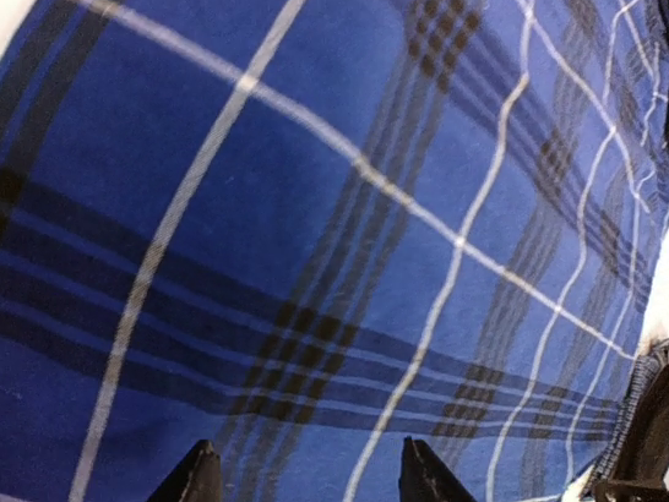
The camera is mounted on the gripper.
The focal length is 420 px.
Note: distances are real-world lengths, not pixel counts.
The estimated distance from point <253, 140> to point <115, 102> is 3 centimetres.
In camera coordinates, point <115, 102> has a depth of 8 centimetres.
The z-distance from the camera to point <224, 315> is 10 centimetres.
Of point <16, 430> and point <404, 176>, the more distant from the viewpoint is point <404, 176>.
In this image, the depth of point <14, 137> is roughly 7 centimetres.
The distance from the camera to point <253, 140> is 10 centimetres.
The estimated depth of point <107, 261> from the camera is 9 centimetres.
